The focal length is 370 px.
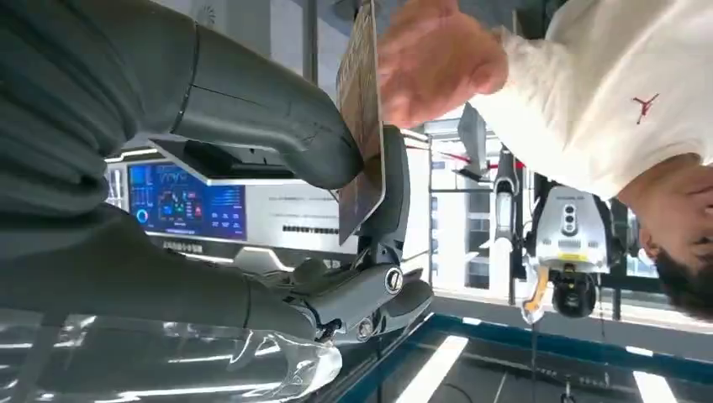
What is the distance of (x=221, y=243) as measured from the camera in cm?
704.0

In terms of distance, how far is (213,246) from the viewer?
7.110m

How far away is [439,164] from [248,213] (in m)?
3.540

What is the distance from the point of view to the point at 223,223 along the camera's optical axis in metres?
6.999

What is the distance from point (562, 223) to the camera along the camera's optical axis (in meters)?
1.588

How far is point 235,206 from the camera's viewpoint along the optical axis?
6.880m

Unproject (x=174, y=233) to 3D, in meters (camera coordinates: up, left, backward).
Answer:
(-0.610, 3.731, -7.398)

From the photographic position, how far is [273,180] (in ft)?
3.919

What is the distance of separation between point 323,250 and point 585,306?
450.5cm

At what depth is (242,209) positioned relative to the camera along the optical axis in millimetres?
6830

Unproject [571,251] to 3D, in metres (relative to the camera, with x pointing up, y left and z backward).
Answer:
(-0.207, -0.934, -1.576)

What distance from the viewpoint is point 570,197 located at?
1.569 metres

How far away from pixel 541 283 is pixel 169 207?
7.406 meters

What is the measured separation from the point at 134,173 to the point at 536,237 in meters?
8.226

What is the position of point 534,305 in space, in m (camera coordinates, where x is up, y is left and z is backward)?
(-0.475, -0.830, -1.695)

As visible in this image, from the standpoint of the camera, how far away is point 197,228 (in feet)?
23.644
